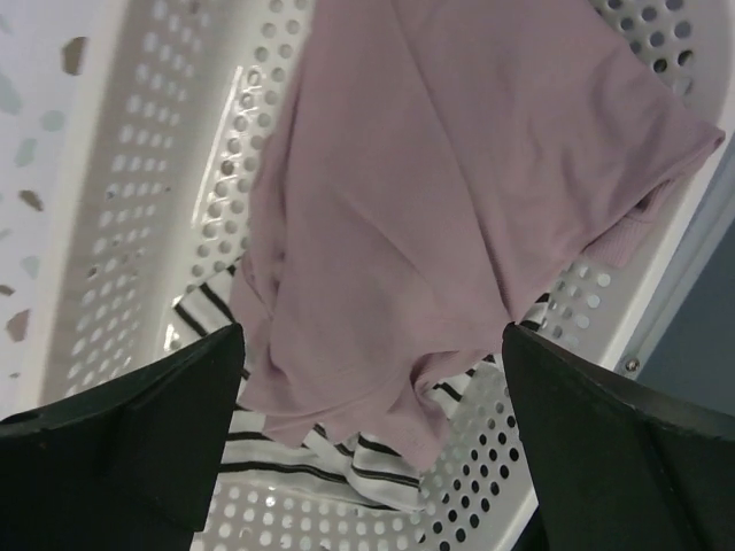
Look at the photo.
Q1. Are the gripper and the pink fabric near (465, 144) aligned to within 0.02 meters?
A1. nope

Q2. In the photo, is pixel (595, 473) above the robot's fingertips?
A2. Nope.

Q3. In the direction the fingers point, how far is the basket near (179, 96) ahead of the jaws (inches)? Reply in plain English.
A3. The axial distance from the jaws to the basket near (179, 96) is 4.2 inches.

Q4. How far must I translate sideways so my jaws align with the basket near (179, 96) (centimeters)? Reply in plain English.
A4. Measured left/right from the fingertips, the basket near (179, 96) sits 8.5 centimeters left.

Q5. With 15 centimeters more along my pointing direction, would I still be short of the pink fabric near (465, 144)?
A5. nope

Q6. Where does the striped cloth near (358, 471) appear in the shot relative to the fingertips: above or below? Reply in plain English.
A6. In the shot, the striped cloth near (358, 471) is below the fingertips.

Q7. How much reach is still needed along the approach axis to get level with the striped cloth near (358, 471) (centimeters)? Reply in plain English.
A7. Along where the gripper points, the separation between its tips and the striped cloth near (358, 471) is 0.5 centimeters.

